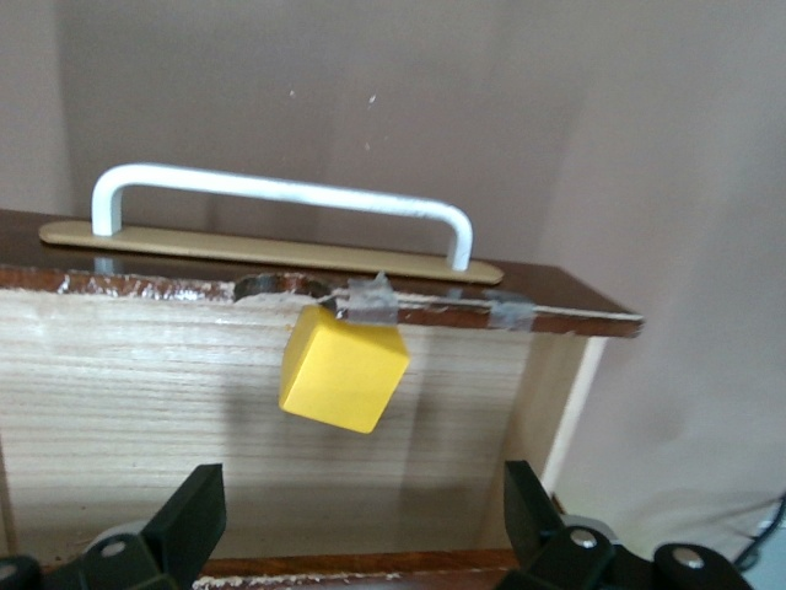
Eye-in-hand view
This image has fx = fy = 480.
Lining up the fingers on the handle means moving them 4 inches to the left and 4 inches up.
Relative to my fingers, the block is on my left.
The forward distance from the fingertips along the gripper's pointing direction to the block is 2 inches.
